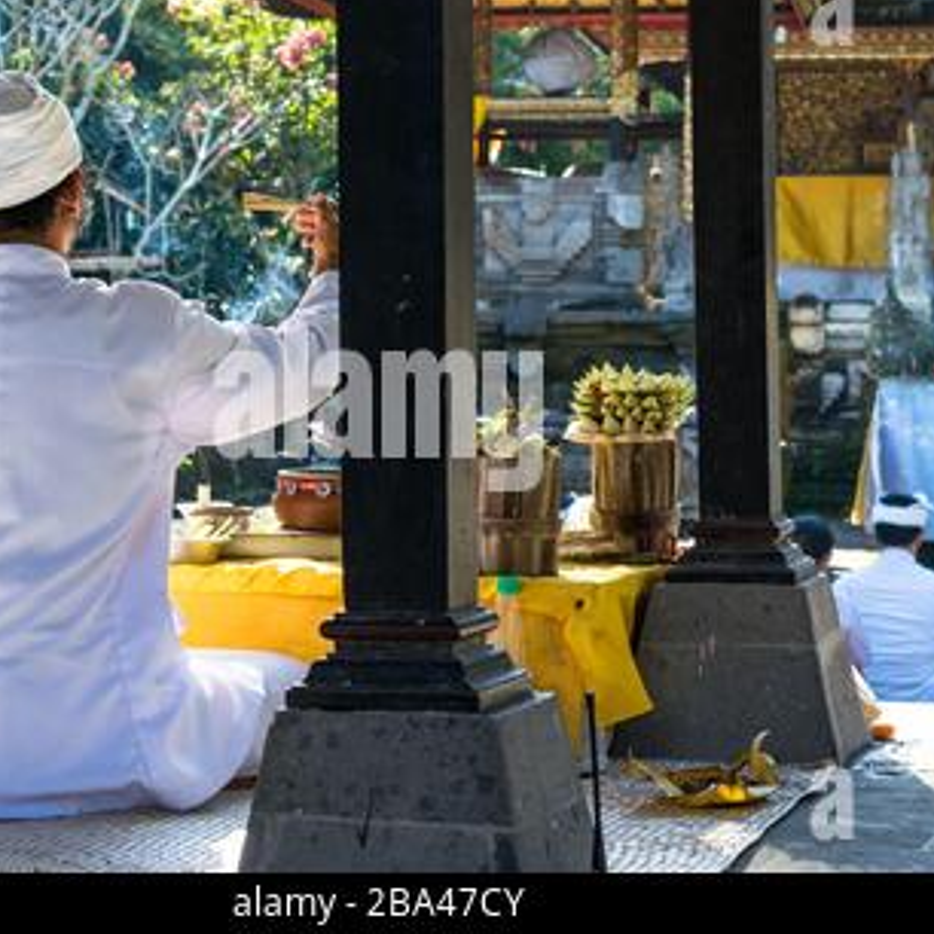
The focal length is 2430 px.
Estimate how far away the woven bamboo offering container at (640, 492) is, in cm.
723.0
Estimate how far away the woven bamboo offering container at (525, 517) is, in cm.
652.7
